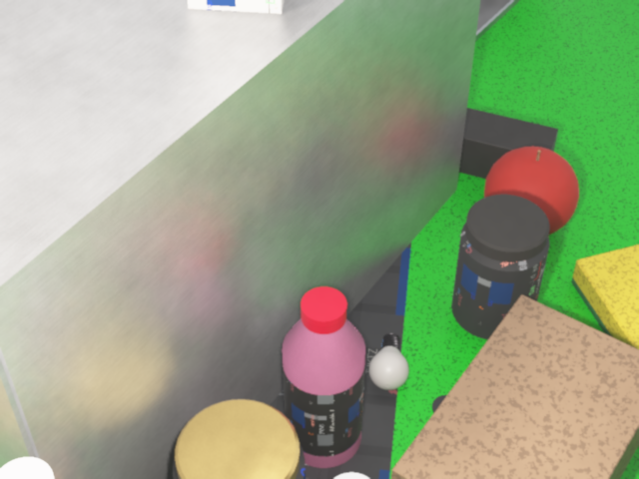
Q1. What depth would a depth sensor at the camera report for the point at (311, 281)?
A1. 77.6 cm.

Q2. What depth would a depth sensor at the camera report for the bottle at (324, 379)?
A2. 69.1 cm.

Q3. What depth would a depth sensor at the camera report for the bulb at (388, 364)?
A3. 79.7 cm.

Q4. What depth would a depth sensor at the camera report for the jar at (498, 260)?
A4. 78.2 cm.

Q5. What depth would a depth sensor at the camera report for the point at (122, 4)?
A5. 63.7 cm.

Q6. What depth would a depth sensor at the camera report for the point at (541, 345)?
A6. 75.1 cm.

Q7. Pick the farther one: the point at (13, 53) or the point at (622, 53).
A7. The point at (622, 53).

